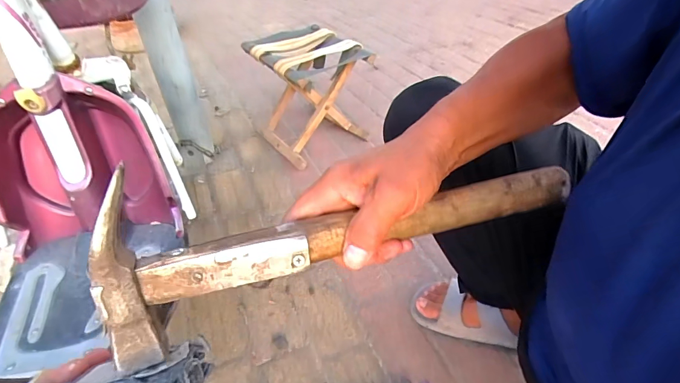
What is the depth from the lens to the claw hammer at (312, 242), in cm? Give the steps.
Edge pixels: (112, 351), (564, 169)
Real span across the view ≈ 38.9 cm
Span in the image = √((564 − 112)² + (351 − 169)²) = 487 px
Focal length ≈ 380 px
Distance from the camera = focal length × real span / span in the image = 380 × 38.9 / 487 = 30.4 cm
